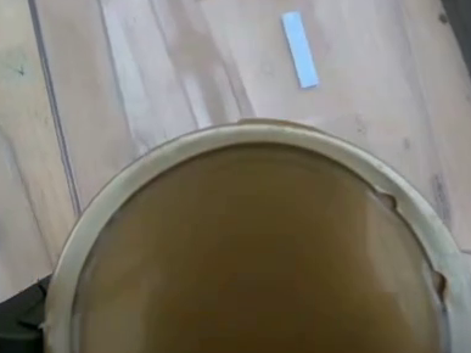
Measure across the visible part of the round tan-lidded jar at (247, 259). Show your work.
True span ≈ 5.8 cm
Endpoints: (60, 259), (463, 259)
Apparent span = 463 - 60 = 403 px
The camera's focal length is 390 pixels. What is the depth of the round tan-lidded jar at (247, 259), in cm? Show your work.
Depth = focal length × true span / apparent span = 390 × 5.8 / 403 = 5.6 cm
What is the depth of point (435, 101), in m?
0.198
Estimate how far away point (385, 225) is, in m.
0.055
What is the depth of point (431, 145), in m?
0.197
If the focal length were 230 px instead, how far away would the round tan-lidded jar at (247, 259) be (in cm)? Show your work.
Depth = focal length × true span / apparent span = 230 × 5.8 / 403 = 3.3 cm
